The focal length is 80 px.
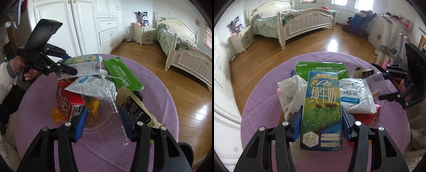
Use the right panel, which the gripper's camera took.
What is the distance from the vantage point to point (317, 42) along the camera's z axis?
1458 millimetres

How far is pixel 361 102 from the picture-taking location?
12.4 cm

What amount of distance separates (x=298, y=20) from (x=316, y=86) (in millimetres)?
1628

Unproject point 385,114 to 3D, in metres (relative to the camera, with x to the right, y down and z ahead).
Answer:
(0.206, 0.081, 0.191)

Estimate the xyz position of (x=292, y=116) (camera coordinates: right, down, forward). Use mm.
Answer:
(-33, 32, 88)

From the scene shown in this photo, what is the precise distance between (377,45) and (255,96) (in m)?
2.647

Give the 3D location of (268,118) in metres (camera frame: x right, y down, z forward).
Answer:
(-0.122, 0.071, 0.152)

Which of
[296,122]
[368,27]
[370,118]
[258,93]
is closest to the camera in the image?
[296,122]

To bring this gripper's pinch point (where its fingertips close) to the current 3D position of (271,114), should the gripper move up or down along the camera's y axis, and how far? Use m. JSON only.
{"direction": "down", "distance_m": 0.026}

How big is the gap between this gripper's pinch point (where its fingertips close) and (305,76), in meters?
0.106

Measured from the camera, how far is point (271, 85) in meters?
0.199

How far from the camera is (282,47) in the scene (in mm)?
1209

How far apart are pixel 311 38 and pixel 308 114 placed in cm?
183.0

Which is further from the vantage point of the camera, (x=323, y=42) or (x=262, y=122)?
(x=323, y=42)

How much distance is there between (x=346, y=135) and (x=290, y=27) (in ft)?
5.253

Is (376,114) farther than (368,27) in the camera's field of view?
No

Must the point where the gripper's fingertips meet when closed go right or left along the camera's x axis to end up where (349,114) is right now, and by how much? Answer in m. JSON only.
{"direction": "right", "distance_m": 0.035}

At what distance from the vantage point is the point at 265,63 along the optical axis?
1048 mm

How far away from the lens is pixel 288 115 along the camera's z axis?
0.439 ft

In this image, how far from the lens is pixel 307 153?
128mm

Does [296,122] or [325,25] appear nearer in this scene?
[296,122]

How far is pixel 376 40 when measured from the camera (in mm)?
1626

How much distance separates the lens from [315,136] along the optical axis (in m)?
0.077

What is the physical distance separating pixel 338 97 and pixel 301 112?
0.051 meters

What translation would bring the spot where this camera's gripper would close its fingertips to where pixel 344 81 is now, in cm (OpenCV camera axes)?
(4.7, -4.8, 2.7)

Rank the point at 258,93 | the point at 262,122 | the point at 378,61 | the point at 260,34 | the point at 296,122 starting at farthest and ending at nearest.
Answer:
the point at 260,34 → the point at 378,61 → the point at 258,93 → the point at 262,122 → the point at 296,122

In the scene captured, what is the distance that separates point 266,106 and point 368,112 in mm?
217
